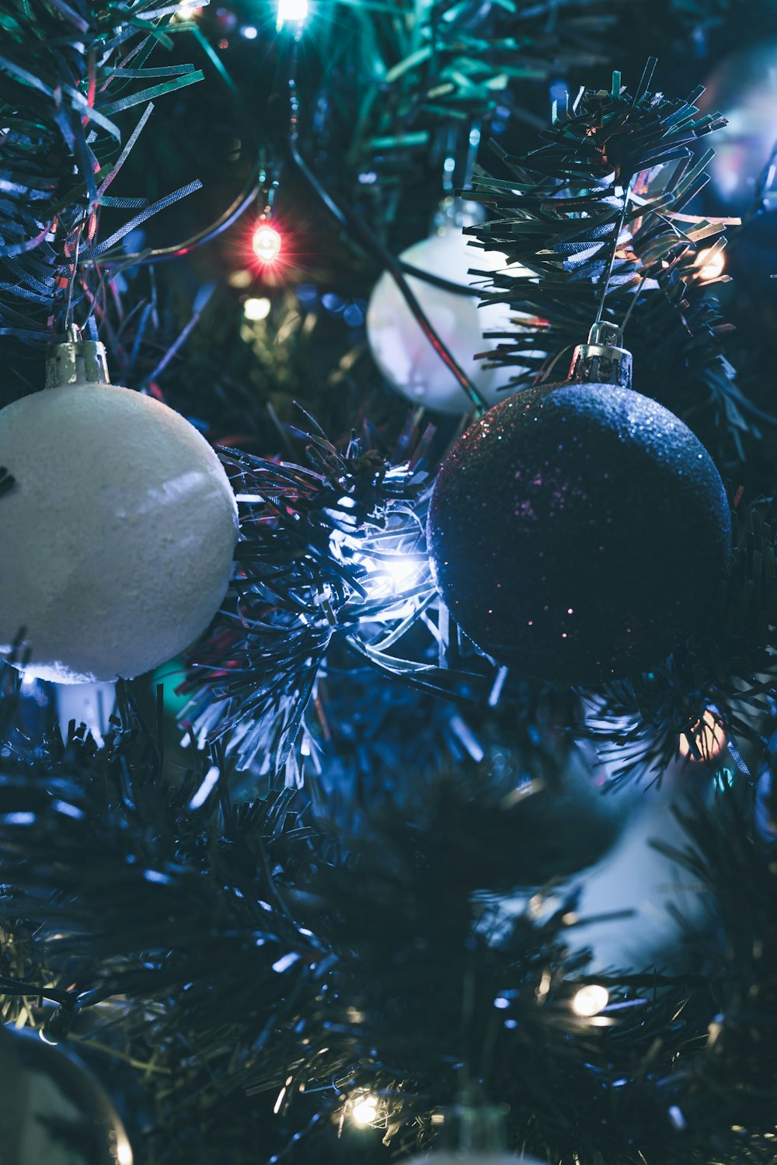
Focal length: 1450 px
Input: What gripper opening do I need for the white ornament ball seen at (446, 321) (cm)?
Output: 5.4 centimeters
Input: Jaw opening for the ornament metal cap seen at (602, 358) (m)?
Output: 0.013 meters
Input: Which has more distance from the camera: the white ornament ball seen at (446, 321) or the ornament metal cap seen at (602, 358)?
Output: The white ornament ball
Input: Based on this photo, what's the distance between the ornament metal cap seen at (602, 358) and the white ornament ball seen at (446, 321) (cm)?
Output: 12.1 centimeters
